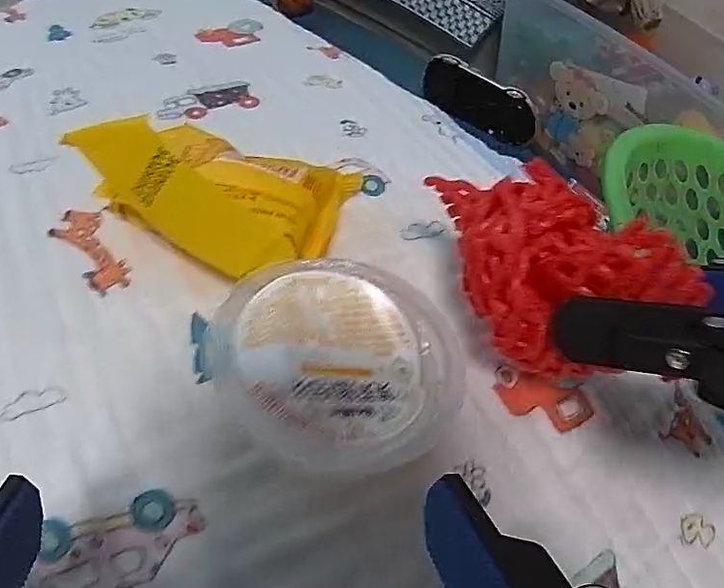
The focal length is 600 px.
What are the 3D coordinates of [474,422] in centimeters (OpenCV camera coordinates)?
(3.8, 4.1, 19.2)

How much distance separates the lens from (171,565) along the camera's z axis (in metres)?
0.14

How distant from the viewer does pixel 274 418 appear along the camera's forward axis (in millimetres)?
143

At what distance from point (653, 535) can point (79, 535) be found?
7.20 inches

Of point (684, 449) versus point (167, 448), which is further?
point (684, 449)

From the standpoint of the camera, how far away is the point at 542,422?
19.7cm

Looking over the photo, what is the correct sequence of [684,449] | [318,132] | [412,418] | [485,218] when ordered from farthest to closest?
[318,132], [684,449], [485,218], [412,418]

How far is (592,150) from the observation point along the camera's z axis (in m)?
0.79

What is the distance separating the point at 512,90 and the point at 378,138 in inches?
24.54

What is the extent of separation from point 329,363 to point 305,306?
0.062ft

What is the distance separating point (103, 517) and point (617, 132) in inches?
30.70

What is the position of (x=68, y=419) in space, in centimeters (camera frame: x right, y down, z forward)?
(-8.9, 3.9, 16.4)

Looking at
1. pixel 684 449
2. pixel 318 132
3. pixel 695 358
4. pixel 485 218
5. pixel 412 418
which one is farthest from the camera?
pixel 318 132

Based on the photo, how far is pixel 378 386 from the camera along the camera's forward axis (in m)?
0.16

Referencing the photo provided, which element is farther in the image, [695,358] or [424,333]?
[424,333]

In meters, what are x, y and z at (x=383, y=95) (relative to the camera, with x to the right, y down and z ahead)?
(0.015, -0.108, 0.317)

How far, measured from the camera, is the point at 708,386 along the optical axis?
128 mm

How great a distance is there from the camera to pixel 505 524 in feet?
0.56

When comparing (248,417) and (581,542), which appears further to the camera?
(581,542)

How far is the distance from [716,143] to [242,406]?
39.8cm

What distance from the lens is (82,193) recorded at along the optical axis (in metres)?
0.23

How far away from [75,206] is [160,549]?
5.89 inches

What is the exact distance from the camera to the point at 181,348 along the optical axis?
190mm
